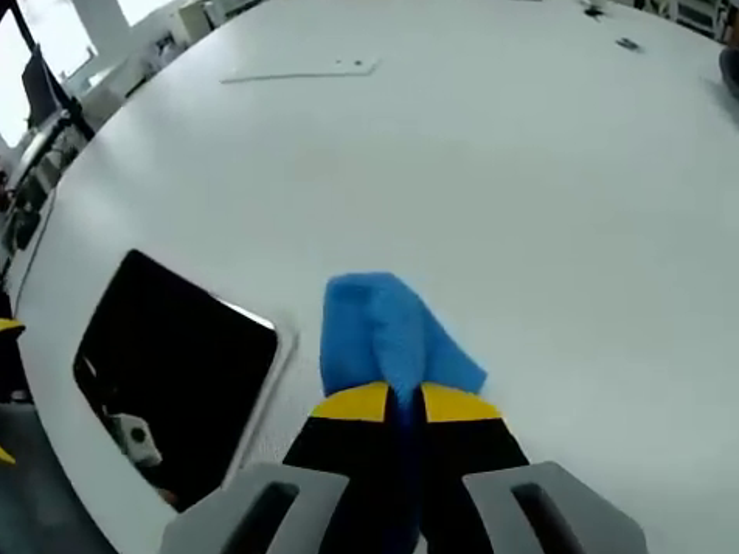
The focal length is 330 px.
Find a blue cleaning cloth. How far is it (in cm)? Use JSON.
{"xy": [381, 335], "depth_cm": 11.8}
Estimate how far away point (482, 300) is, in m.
0.188
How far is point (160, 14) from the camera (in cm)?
322.7
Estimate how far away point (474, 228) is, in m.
0.217
